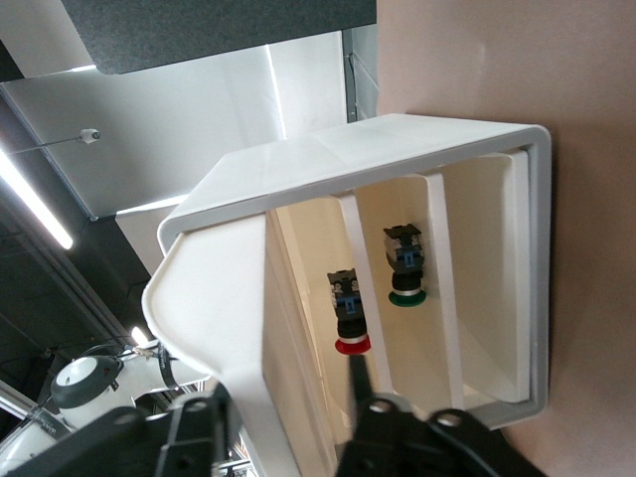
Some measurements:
[request] Find the depth of the spot at (209, 194). [cm]
[reply] 31.1cm
[request] Determine whether the spot at (615, 276) is positioned at a distance of less than 10cm from the camera. (Y/N)
[reply] N
[request] How long would a straight line from the spot at (283, 327) to the spot at (510, 443) be? [cm]
[reply] 43.2cm
[request] depth of the spot at (433, 316)
[cm]
[reply] 39.1cm
[request] The spot at (510, 443) is how far from the camera? [cm]
[reply] 47.8cm
[request] What depth does the camera see the spot at (348, 326) at? [cm]
[reply] 37.1cm
[request] quick q: the spot at (550, 324) under 50cm from the cam? (Y/N)
[reply] Y
[request] What is the depth value of the spot at (283, 327)? [cm]
[reply] 19.9cm
